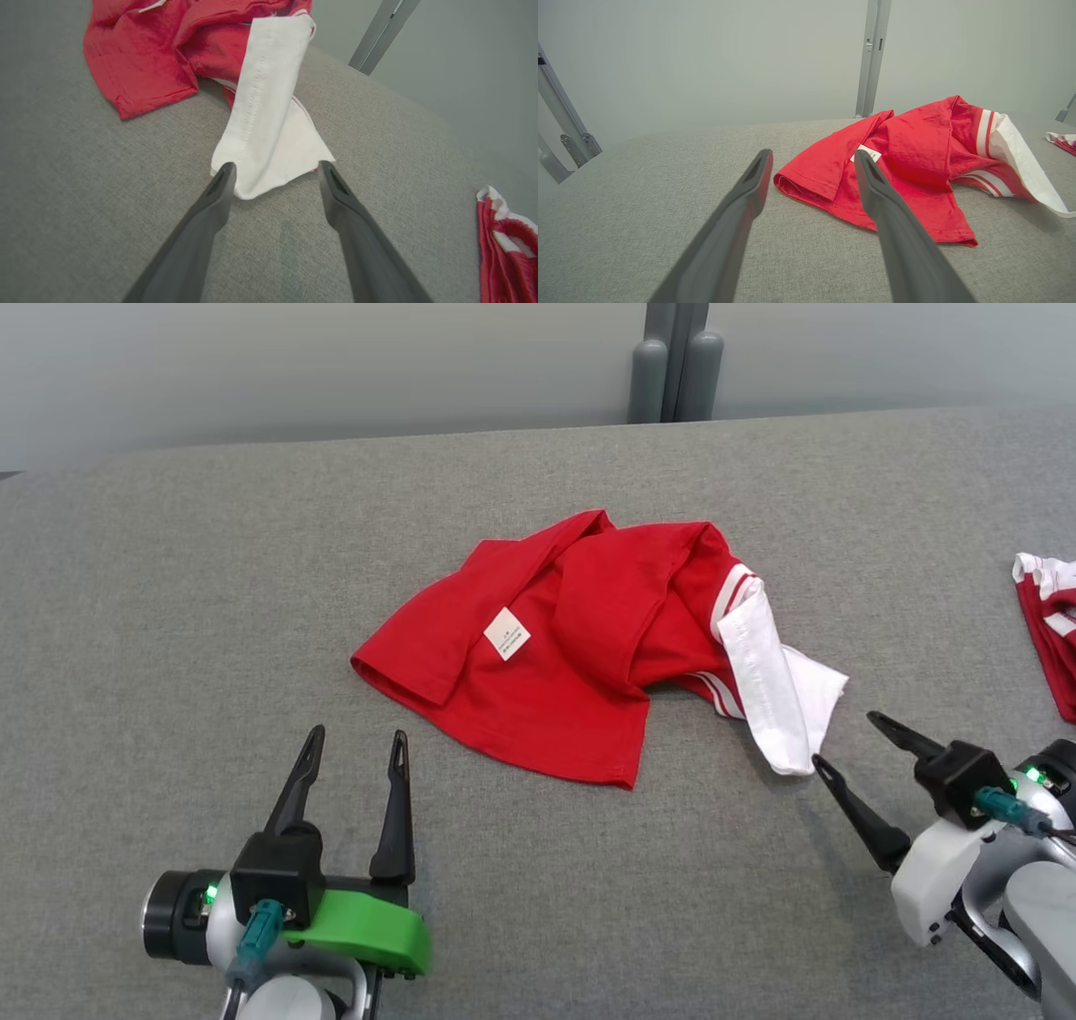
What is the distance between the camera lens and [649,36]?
0.572m

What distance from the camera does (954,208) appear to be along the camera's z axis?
226mm

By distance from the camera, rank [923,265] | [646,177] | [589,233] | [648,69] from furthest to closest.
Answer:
[648,69]
[646,177]
[589,233]
[923,265]

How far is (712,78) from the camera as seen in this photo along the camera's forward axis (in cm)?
65.5

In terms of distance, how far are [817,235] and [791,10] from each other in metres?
0.613

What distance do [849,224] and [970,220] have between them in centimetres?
13.3

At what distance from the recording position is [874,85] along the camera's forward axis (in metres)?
0.740

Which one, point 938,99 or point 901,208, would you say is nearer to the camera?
point 901,208

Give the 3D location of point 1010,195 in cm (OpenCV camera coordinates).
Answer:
(24.3, 6.0, 23.4)

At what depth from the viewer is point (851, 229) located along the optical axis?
212 mm

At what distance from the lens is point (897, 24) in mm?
644

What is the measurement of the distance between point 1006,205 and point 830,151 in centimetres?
21.9

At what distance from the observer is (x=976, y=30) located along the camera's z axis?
678 millimetres

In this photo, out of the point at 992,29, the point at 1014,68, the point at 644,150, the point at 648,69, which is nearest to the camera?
the point at 644,150

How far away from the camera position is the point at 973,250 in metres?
0.192

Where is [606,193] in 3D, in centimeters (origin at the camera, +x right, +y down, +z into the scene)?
(-26.8, 6.5, 26.5)

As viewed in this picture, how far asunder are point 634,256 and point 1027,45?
1.227 metres

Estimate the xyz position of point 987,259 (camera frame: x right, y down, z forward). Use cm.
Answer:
(17.0, 10.8, 18.5)

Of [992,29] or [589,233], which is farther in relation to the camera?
[992,29]

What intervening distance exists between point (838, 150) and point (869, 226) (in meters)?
0.093

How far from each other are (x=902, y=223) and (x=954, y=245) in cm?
18.4

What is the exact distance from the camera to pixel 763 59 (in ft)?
2.113

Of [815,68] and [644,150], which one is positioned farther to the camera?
[815,68]
